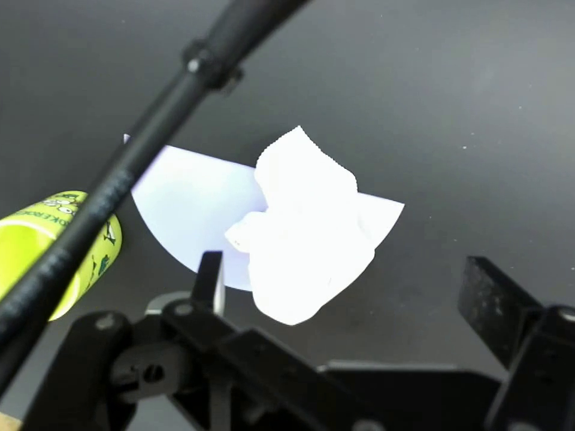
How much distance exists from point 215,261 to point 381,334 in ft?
1.12

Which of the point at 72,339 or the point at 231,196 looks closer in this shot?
the point at 72,339

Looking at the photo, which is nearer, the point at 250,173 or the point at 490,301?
the point at 490,301

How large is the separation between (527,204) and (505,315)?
311 mm

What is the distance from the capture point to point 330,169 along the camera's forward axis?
0.39m

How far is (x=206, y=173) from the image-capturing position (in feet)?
1.30

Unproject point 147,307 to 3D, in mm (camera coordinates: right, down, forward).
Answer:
(-142, 94, 437)

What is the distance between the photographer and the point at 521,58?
0.37m

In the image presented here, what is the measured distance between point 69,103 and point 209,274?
0.32 metres

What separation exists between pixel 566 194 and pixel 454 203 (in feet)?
0.32

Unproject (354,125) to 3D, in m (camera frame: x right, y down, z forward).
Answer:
(0.058, -0.078, 0.385)

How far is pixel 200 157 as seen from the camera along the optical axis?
39.2cm

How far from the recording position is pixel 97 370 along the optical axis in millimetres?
88

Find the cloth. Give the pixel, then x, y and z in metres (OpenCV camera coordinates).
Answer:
[310, 233], at (0.019, 0.016, 0.378)

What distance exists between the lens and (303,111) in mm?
381

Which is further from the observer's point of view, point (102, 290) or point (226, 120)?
point (102, 290)

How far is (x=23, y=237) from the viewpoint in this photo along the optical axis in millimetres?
366

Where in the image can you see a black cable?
[115, 185]

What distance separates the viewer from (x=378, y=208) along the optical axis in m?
0.41
